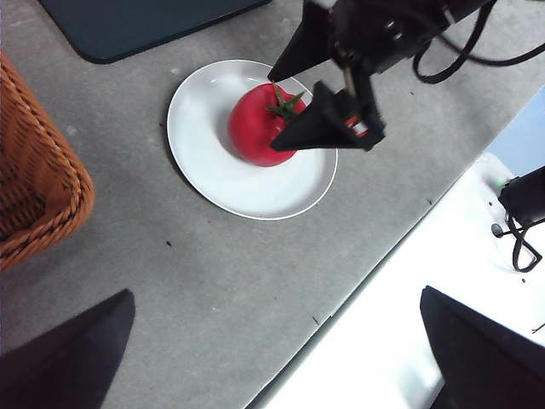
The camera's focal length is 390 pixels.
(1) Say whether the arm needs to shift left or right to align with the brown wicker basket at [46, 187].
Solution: Left for the brown wicker basket at [46, 187].
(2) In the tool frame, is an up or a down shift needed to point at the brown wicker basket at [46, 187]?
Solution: The gripper should go down.
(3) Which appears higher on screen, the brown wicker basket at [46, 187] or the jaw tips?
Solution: In the photo, the brown wicker basket at [46, 187] appears higher than the jaw tips.
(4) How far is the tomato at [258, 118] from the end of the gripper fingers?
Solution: Around 27.0 cm to the tomato at [258, 118].
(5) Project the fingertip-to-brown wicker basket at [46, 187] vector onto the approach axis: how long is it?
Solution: Estimated 18.9 cm.
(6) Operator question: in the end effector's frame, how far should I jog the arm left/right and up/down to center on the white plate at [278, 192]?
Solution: It's 0.1 cm left and 6.1 cm down.
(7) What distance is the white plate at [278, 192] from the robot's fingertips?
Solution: Around 29.4 cm, I'd say.
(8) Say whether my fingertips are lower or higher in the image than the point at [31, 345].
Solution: In the image, the fingertips appear higher than the point at [31, 345].
